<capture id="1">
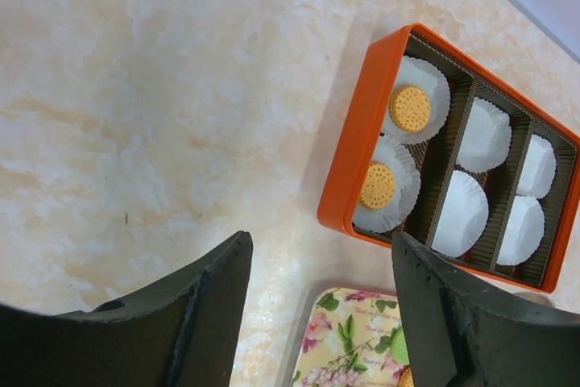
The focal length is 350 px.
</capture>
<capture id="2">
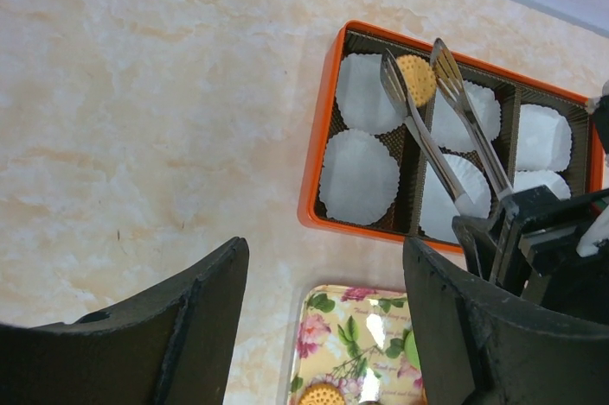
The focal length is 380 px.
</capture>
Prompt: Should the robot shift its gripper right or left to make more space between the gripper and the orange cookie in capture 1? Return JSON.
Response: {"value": "left"}

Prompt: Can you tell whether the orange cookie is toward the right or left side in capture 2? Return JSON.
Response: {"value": "right"}

